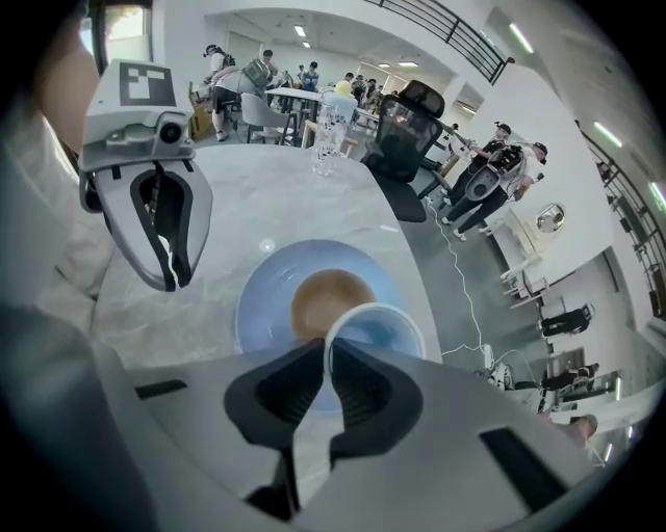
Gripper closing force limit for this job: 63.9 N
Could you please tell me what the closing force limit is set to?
63.9 N
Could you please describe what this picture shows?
A fisheye view from a gripper shows its black jaws holding a cup over a blue plate with brown liquid on a light table, with a second gripper on the left and people in a large room behind.
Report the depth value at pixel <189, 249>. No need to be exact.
Somewhere near 9 cm.
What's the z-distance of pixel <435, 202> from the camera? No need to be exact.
I'd estimate 222 cm.
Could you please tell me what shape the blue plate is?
Round
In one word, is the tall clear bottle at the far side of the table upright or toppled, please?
Upright
